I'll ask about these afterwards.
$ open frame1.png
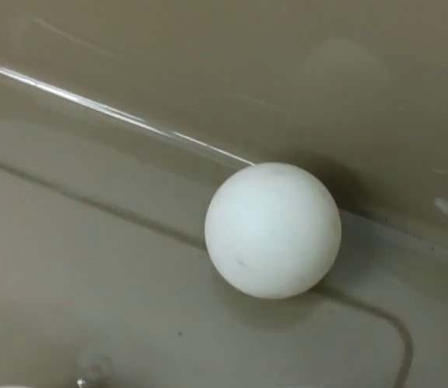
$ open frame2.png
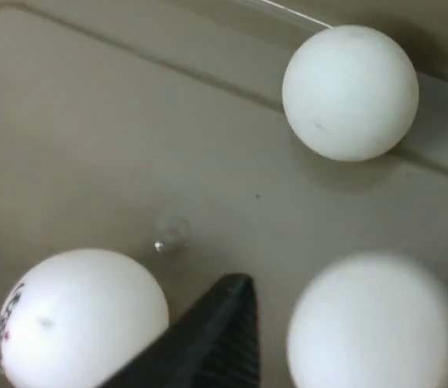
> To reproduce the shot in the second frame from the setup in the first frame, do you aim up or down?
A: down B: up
A
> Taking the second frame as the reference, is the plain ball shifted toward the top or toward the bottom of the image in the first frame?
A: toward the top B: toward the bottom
B
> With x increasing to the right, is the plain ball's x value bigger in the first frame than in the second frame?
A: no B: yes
A
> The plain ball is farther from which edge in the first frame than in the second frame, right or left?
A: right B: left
A
